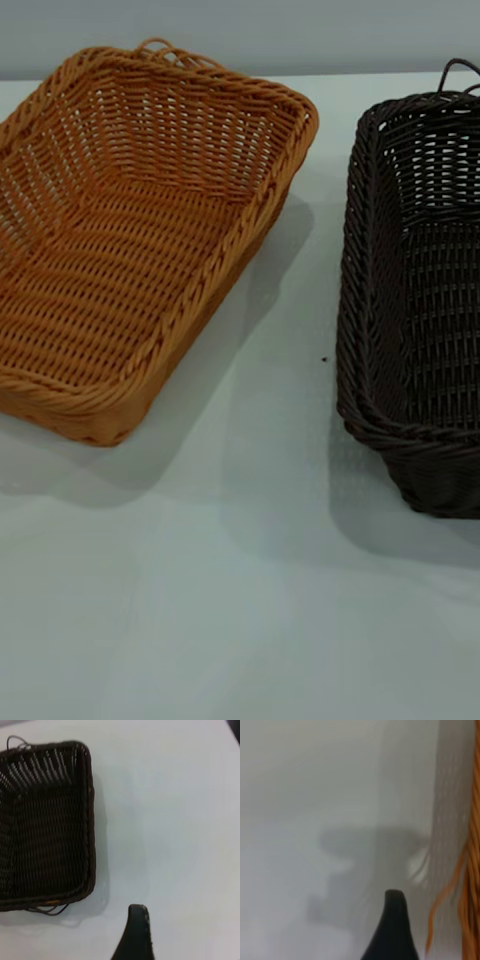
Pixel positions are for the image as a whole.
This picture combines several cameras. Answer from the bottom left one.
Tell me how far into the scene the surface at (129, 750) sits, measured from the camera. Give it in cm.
64
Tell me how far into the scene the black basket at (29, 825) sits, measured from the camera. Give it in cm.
58
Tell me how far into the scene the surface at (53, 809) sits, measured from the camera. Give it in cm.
59
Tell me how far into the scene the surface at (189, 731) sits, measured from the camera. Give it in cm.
65
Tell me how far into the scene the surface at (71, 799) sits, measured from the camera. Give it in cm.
60
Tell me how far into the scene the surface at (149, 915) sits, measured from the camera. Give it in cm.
48
